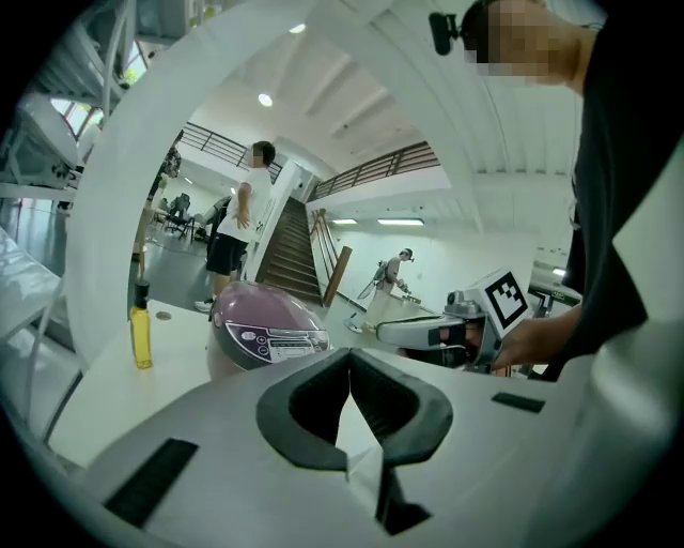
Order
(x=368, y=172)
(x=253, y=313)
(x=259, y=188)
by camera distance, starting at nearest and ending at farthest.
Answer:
(x=253, y=313), (x=259, y=188), (x=368, y=172)

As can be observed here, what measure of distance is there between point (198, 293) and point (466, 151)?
352.0 cm

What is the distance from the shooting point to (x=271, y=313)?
30.6cm

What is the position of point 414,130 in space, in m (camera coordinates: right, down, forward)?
(2.298, -4.765, 4.117)

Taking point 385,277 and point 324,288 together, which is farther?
point 324,288

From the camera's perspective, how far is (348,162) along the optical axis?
22.320 feet

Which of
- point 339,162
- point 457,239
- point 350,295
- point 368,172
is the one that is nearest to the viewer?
point 457,239

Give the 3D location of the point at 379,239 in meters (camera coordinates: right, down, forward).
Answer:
(0.942, -0.896, 4.319)

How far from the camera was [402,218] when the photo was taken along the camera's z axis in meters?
3.18

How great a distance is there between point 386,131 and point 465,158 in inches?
198.83

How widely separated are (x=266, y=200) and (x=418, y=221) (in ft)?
8.70

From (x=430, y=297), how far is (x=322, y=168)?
22.783 ft

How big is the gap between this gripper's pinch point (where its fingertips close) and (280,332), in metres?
0.21

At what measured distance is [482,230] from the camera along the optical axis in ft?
7.49

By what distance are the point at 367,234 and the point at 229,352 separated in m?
4.80

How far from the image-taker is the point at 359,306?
4148 millimetres

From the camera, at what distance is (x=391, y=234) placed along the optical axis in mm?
4052

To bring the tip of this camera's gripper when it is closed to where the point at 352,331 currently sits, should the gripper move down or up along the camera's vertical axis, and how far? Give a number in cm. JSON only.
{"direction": "down", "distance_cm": 89.6}

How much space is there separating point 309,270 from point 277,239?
1.36 metres

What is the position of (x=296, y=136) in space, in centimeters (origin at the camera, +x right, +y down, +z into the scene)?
(-204.4, -564.1, 538.4)

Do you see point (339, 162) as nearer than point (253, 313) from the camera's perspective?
No

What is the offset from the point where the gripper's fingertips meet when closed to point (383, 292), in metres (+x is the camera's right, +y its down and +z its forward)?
(0.661, 0.322, 2.702)

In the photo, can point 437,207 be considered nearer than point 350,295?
Yes

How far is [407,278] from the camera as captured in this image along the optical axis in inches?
132.24

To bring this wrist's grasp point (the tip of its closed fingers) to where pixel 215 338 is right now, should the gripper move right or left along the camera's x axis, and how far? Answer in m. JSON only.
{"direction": "left", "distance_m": 0.242}

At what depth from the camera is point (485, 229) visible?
2337 millimetres

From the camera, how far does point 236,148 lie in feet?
14.11
